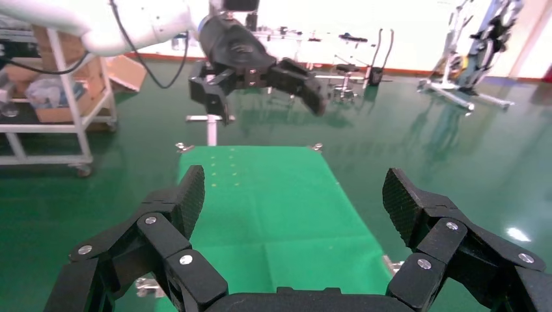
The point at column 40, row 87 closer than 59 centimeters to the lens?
no
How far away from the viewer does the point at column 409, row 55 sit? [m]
3.272 meters
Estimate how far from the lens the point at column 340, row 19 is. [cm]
288.7 centimeters
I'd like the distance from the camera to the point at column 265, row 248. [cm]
67.0 centimeters
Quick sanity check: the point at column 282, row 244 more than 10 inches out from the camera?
yes
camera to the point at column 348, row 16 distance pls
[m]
2.897 meters
